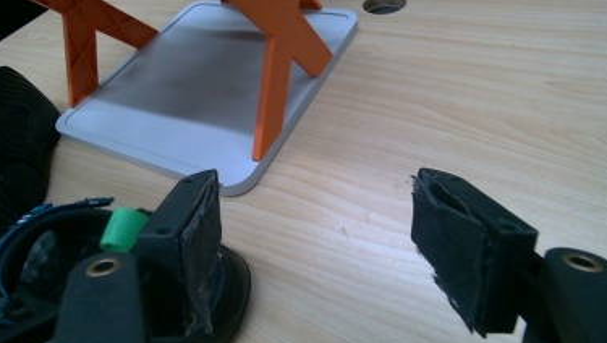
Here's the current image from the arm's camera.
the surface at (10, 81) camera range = 31 centimeters
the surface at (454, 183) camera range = 9 centimeters
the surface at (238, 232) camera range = 25 centimeters
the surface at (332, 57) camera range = 34 centimeters
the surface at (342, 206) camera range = 25 centimeters
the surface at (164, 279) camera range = 7 centimeters
